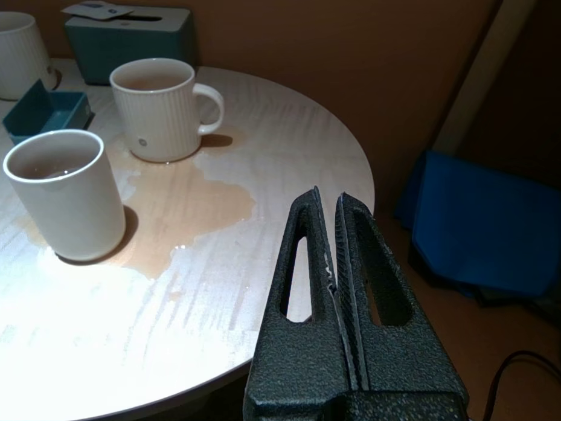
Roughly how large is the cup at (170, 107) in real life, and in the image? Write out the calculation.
True size ≈ 12.6 cm
Edge pixels: (156, 58), (185, 156)
Size in pixels = √((185 - 156)² + (156 - 58)²) = 102 px
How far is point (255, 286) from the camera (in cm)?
34.3
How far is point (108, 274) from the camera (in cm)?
35.0
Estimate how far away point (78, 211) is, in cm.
31.6
